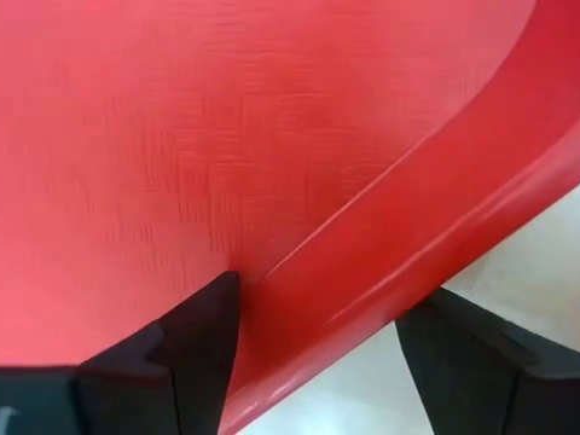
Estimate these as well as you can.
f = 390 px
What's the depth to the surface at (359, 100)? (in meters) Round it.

0.10 meters.

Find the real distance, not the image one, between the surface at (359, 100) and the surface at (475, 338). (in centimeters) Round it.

6 centimeters.

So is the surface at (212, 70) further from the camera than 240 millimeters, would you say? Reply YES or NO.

NO.

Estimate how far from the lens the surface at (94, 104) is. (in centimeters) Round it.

10 centimeters.

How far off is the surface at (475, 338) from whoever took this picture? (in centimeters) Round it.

7 centimeters.

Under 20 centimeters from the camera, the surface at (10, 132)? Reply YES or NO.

YES.

